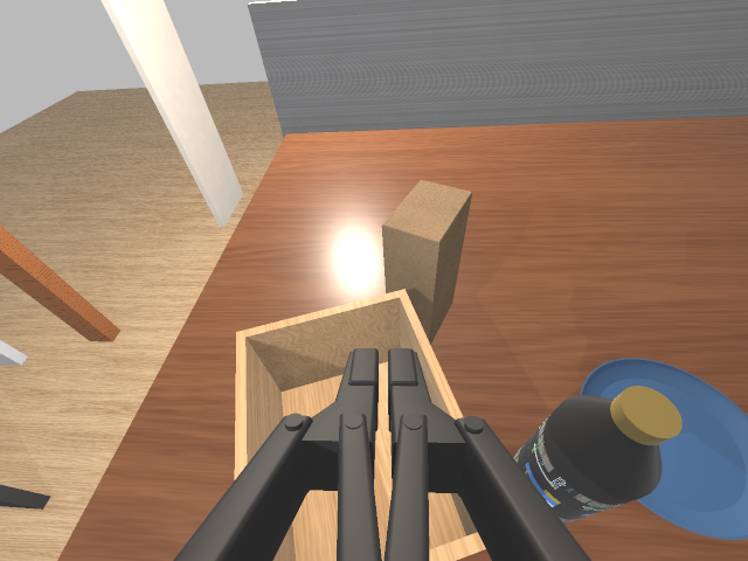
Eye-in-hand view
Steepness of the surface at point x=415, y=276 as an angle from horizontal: 90°
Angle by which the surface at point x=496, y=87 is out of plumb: 0°
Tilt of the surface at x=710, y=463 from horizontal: 0°
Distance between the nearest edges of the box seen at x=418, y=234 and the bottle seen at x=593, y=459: 15.0 cm
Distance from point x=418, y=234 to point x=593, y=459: 21.1 cm
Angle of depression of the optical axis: 48°
